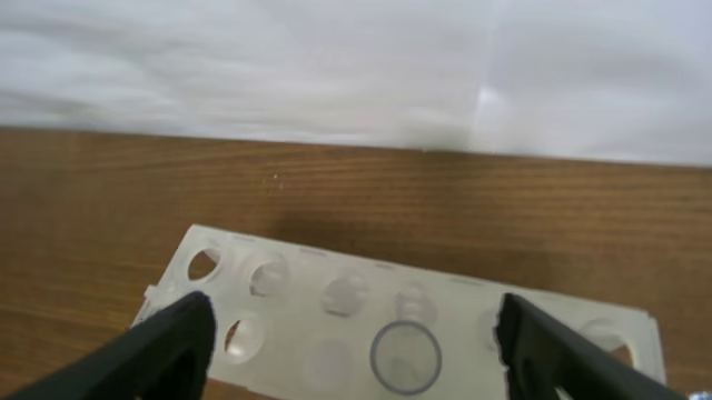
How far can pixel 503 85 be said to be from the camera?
8.86 inches

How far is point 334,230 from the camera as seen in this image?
25.9 cm

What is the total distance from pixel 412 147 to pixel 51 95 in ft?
1.079

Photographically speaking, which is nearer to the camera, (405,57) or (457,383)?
(457,383)

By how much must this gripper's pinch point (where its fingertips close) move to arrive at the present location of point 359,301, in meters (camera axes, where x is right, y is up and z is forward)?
(0.002, -0.006, 0.036)

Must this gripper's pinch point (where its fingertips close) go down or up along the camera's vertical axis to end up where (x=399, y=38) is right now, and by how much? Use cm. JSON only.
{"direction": "up", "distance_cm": 12.7}

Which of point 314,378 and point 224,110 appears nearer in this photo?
point 314,378

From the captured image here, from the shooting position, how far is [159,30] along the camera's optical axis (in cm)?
24.3

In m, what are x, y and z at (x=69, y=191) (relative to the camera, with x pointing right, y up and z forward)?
(-0.251, 0.010, 0.318)

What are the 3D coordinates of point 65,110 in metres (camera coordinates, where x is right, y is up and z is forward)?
(-0.277, 0.089, 0.346)

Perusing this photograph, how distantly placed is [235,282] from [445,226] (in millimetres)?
150

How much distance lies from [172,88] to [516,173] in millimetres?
274

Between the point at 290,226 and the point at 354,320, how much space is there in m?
0.144

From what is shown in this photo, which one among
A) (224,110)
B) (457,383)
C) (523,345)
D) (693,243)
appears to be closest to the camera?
(523,345)

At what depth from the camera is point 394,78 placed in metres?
0.236

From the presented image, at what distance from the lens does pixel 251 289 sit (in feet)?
0.474

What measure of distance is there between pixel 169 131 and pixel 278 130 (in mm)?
113

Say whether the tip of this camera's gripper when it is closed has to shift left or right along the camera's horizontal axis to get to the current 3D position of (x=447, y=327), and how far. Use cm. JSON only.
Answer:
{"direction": "right", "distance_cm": 3.2}

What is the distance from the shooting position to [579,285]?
0.709 feet

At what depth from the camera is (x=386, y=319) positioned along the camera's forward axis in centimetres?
13.1

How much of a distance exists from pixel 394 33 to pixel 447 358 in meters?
0.176

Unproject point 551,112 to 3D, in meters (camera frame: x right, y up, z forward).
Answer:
(0.128, 0.059, 0.235)

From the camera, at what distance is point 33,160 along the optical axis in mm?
348

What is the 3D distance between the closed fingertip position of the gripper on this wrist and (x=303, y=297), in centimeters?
4.5

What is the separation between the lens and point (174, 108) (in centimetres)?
31.1

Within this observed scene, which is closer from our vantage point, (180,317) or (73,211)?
(180,317)

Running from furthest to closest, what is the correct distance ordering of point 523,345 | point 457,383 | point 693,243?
1. point 693,243
2. point 457,383
3. point 523,345
